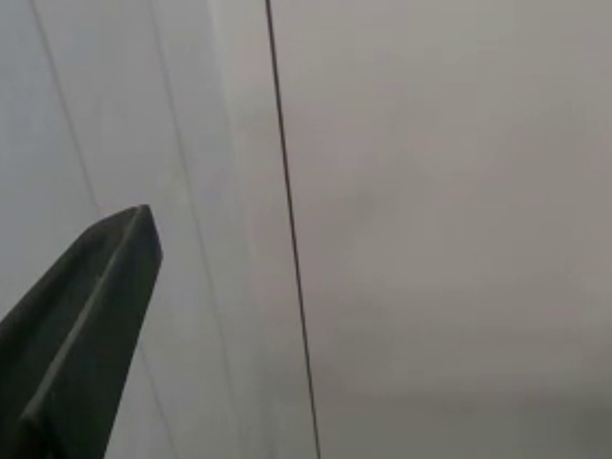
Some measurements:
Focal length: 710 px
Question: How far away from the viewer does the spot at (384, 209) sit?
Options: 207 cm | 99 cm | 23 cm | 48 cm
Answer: 48 cm

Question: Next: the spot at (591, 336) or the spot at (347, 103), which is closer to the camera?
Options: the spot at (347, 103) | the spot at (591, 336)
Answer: the spot at (347, 103)

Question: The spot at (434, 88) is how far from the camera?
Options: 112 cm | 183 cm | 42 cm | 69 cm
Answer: 42 cm

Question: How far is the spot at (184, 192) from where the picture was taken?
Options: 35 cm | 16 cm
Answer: 35 cm

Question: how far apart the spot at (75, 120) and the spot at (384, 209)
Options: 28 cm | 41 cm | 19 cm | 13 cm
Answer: 28 cm

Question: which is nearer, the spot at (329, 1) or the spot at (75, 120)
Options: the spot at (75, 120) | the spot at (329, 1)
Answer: the spot at (75, 120)

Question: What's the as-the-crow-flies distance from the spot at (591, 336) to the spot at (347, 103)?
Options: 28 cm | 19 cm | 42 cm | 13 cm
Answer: 28 cm

